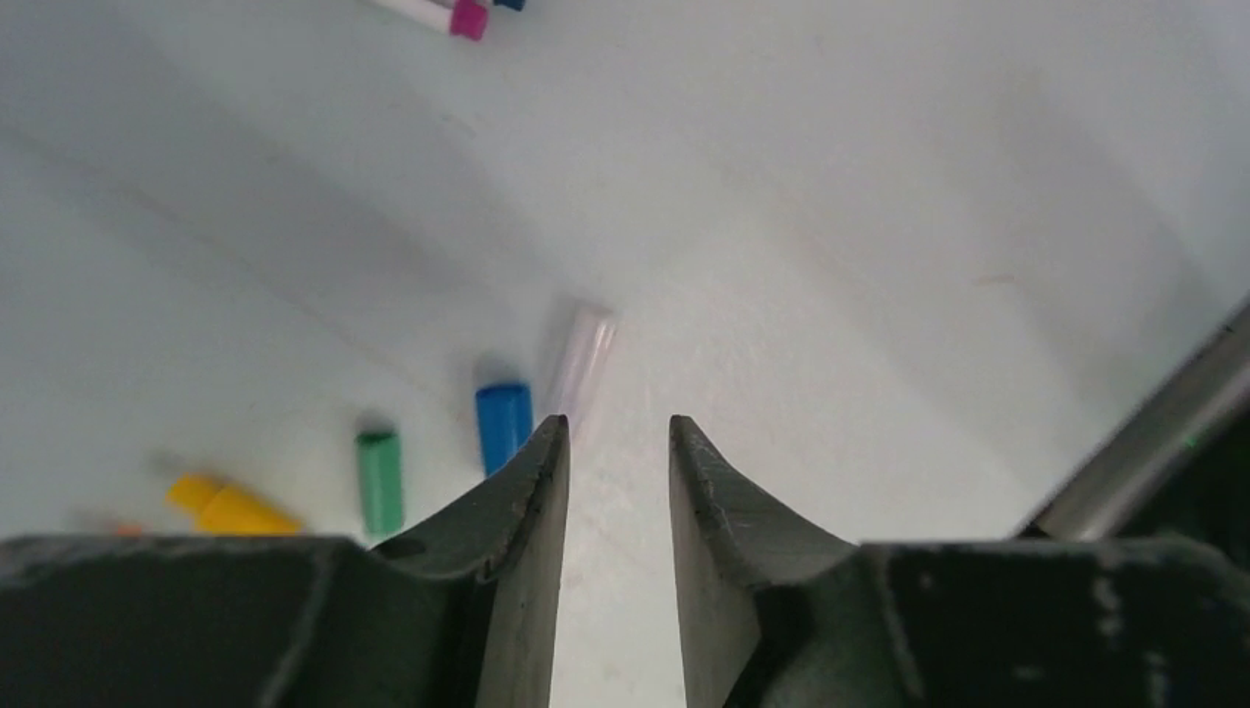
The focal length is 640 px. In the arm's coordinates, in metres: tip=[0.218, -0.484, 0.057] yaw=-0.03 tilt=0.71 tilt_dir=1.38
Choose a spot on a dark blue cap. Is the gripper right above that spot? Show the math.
Dark blue cap: at (506, 409)
Where the gripper would land: (599, 384)
Error right in the picture: about -0.028 m
Error up in the picture: about -0.004 m
Picture right, in the arm's axes = (cos(yaw), sin(yaw)) = (cos(-0.03), sin(-0.03)) = (1.000, -0.030)
Picture up, in the arm's axes = (-sin(yaw), cos(yaw)) = (0.030, 1.000)
Move = error right * picture right + error up * picture up = -0.028 * (1.000, -0.030) + (-0.004) * (0.030, 1.000) = (-0.028, -0.003) m
Goal = tip + move = (0.218, -0.484) + (-0.028, -0.003) = (0.190, -0.487) m
Distance to move = sqrt((-0.028)^2 + (-0.003)^2) = 0.028 m
Lined up (within 0.02 m)? 0.028 >= 0.02, so no
